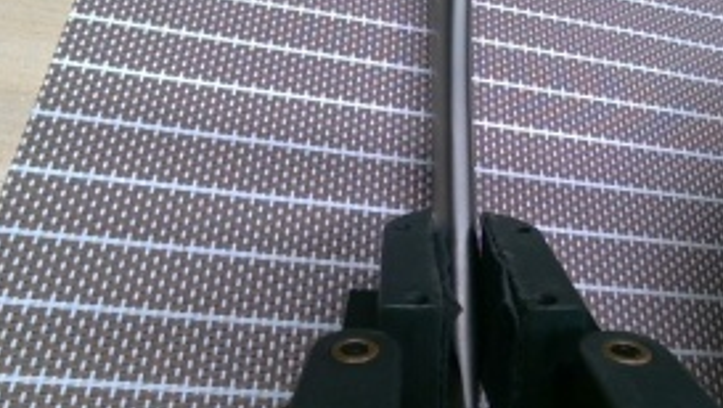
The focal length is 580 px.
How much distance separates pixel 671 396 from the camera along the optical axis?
5.9 centimetres

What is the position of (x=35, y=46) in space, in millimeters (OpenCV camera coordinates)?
(-67, -32, 126)

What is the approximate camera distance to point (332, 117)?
0.128m

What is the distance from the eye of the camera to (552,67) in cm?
14.5

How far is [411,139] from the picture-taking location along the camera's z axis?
0.129 metres

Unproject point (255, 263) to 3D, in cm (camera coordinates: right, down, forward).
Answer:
(-2.0, 1.1, 11.0)

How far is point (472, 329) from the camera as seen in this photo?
9.0 centimetres

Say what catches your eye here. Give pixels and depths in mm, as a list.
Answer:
- striped placemat (221,184): 117 mm
- thin metal utensil (454,78): 108 mm

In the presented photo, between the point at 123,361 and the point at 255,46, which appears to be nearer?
the point at 123,361

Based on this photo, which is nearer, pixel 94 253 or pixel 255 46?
pixel 94 253

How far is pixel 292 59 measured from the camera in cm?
13.4

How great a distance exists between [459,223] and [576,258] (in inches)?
1.54

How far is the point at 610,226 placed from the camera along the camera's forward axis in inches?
4.92

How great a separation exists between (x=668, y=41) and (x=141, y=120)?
138mm

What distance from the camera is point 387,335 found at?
75 millimetres

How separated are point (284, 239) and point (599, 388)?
0.068 m
